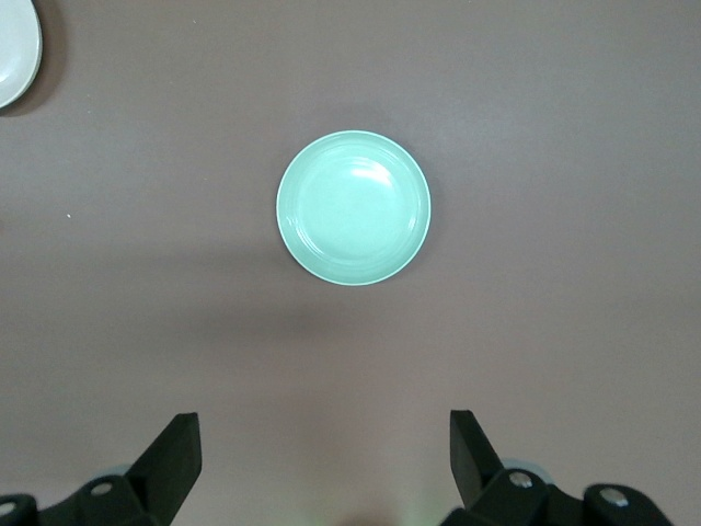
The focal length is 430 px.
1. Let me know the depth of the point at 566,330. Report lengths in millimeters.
About 584mm
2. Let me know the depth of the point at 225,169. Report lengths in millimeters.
About 562mm
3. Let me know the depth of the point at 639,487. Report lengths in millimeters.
About 624mm
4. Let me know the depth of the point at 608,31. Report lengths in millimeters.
About 512mm
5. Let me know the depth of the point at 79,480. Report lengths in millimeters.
About 660mm
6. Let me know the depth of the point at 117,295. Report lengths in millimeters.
About 601mm
